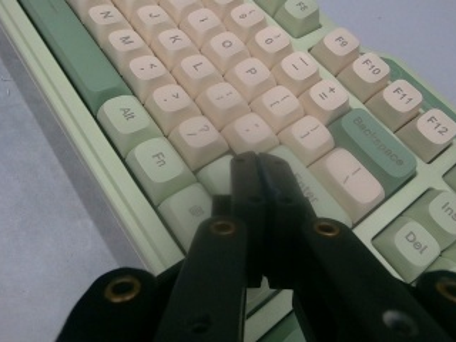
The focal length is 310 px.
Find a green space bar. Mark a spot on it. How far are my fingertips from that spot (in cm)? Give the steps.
Where the fingertips would meet: at (254, 188), depth ≈ 11.2 cm
Green space bar: at (99, 84), depth ≈ 12.3 cm
Forward = object depth - fingertip depth = 12.3 - 11.2 = 1.1 cm
Right of the fingertips ≈ -6.1 cm
Down from the fingertips ≈ -4.1 cm
Total distance = √(forward² + right² + down²) = √(1.1² + (-6.1)² + (-4.1)²) = 7.4 cm
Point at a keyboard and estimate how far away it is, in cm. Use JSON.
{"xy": [183, 83], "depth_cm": 13.3}
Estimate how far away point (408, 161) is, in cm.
12.1
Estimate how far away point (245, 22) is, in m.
0.15
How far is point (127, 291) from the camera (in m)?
0.06
